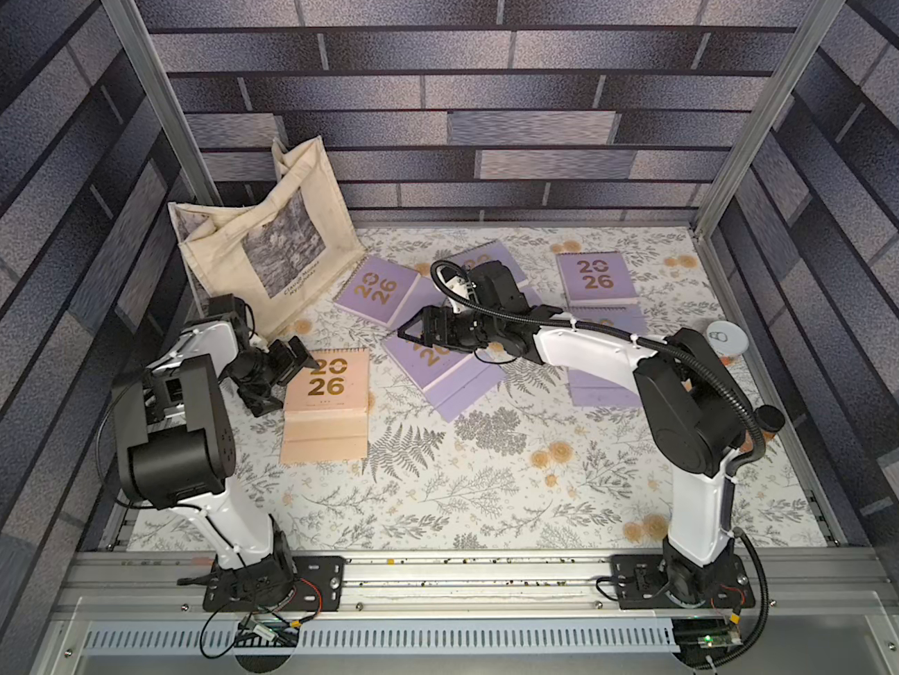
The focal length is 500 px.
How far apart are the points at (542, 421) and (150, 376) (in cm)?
65.5
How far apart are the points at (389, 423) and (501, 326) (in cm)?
32.1
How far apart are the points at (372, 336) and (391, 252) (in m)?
0.232
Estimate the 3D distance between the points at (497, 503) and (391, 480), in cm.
18.2
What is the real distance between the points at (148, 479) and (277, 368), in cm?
37.3
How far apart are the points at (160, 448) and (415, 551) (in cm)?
47.2
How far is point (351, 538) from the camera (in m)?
0.799
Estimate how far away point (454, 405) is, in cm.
94.1
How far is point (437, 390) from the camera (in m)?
0.953
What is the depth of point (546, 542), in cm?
79.6
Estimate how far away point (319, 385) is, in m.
0.947
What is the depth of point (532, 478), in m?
0.858
